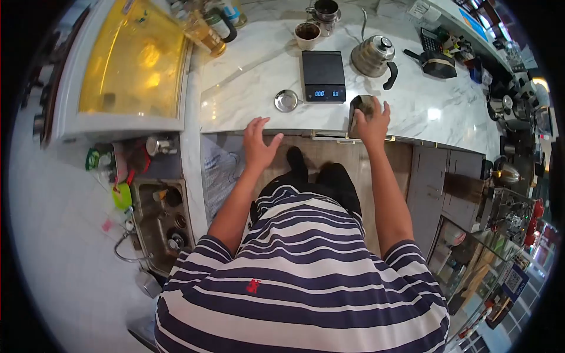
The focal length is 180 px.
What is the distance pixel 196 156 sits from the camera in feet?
1.958

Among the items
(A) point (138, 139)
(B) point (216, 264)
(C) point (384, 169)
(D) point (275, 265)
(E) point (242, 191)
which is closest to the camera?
(D) point (275, 265)

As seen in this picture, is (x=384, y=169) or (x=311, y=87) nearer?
(x=384, y=169)

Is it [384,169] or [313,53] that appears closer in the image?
[384,169]

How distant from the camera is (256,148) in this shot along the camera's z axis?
0.471m

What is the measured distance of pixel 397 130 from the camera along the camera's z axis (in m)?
0.530

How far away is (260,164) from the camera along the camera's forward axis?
1.556ft

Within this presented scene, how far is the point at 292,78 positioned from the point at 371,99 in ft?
0.850

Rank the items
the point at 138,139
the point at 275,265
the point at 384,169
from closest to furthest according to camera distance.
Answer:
the point at 275,265
the point at 384,169
the point at 138,139

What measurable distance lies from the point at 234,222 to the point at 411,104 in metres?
0.709

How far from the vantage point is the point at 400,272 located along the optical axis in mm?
236

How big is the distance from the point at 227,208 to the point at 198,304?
29.0 centimetres

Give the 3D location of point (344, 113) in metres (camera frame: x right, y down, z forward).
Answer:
(0.186, -0.228, 0.538)

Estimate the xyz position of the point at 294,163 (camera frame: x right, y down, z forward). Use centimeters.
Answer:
(6.0, -14.9, 139.1)

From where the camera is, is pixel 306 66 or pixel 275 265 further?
pixel 306 66

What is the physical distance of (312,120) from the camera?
55.9cm

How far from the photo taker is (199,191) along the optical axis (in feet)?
2.028

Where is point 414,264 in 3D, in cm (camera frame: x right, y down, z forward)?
(23.0, 14.6, 24.2)

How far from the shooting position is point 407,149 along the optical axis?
4.297ft

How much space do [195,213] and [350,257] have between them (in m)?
0.597

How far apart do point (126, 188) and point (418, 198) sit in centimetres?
193.2

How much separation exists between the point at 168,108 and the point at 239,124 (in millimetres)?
260

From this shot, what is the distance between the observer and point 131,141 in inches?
20.99
